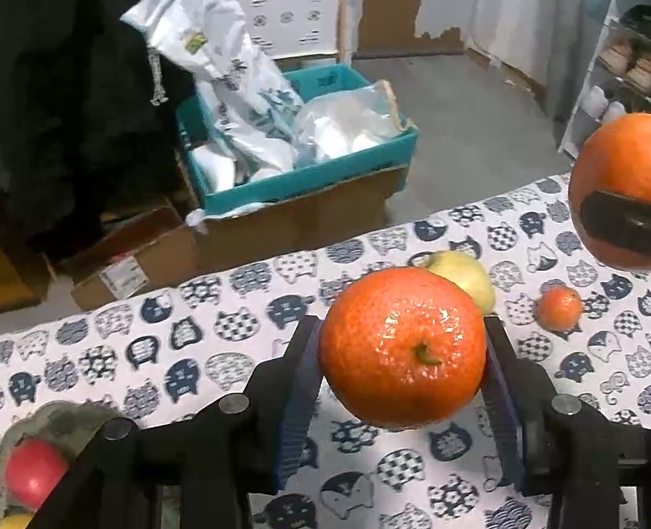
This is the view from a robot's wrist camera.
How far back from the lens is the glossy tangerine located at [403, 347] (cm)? 9.5
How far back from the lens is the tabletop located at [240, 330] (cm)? 37.7
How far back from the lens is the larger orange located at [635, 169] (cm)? 11.5
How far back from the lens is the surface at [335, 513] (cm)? 27.6
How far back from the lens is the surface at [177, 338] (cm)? 35.7
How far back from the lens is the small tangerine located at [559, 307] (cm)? 36.6
